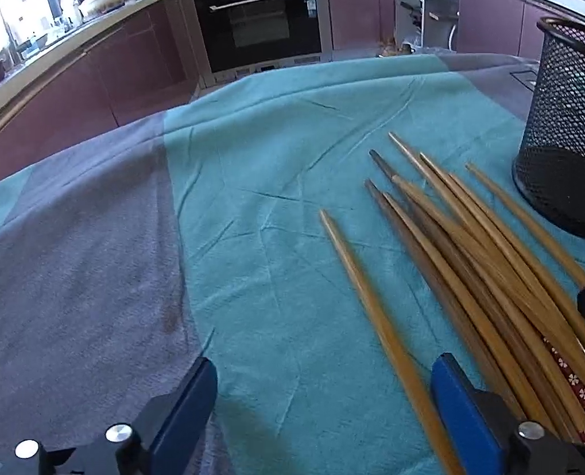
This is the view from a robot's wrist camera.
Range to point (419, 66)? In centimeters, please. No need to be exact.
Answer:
About 26 centimeters.
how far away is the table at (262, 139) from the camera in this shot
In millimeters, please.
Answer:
Close to 209 millimeters.
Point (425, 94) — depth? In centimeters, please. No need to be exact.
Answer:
Estimated at 23 centimeters.
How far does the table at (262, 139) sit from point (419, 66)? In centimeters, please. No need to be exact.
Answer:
Close to 16 centimeters.
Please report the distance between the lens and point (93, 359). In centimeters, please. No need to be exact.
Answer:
13 centimeters or so.
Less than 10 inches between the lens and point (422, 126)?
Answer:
Yep.
